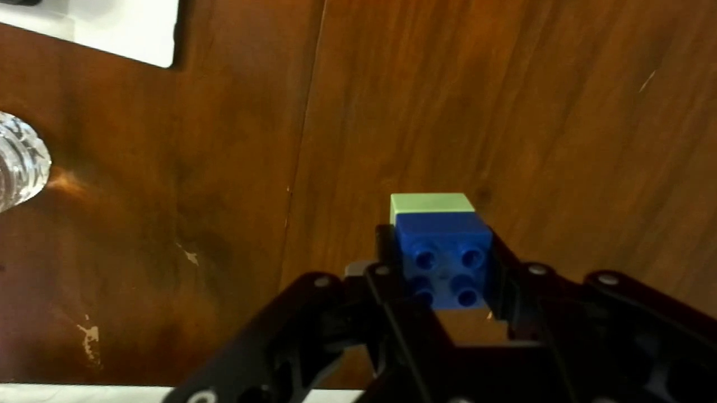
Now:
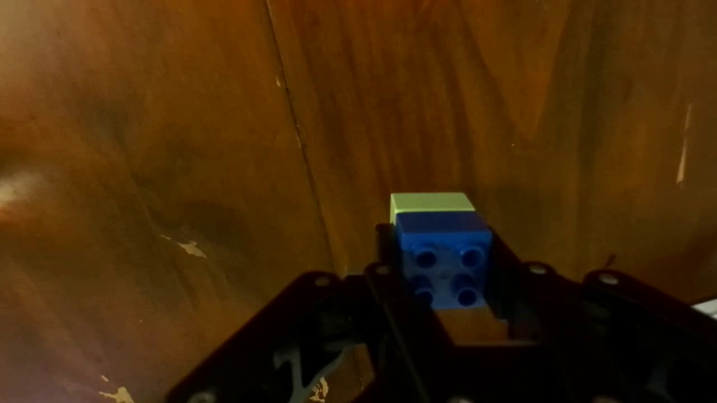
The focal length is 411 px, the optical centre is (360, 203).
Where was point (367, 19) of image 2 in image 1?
[349, 177]
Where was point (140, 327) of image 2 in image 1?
[131, 292]
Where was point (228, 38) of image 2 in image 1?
[270, 157]
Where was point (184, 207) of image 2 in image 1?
[199, 232]
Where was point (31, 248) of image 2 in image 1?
[86, 220]
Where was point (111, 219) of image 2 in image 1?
[149, 223]
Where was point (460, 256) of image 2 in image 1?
moved
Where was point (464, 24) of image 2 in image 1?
hidden
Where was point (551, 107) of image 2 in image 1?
hidden
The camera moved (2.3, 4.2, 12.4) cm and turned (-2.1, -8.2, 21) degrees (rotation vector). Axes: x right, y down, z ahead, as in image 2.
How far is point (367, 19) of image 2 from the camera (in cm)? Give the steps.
Match in image 1: (349, 177)
Lens distortion: small
Without the rotation = (349, 177) rotated by (2.1, 8.2, -21) degrees = (395, 157)
Shift in y = 157 − 19 = 138 px
Pixels from centre = 157 − 203 = -46 px
Depth = (focal length × move down − pixels from centre × move ahead) ÷ shift = (411 × 4.2 − (-46) × 12.4) ÷ 138 = (1726.2 − (-570.4)) ÷ 138 = 2296.6 ÷ 138 = 16.6 cm
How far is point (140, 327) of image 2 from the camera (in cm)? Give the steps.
Match in image 1: (131, 292)
Lens distortion: small
Without the rotation = (131, 292) rotated by (2.1, 8.2, -21) degrees = (244, 332)
Shift in x = 244 − 140 = 104 px
Pixels from centre = 244 − 360 = -116 px
Depth = (focal length × move right − pixels from centre × move ahead) ÷ shift = (411 × 2.3 − (-116) × 12.4) ÷ 104 = (945.3 − (-1438.4)) ÷ 104 = 2383.7 ÷ 104 = 22.9 cm
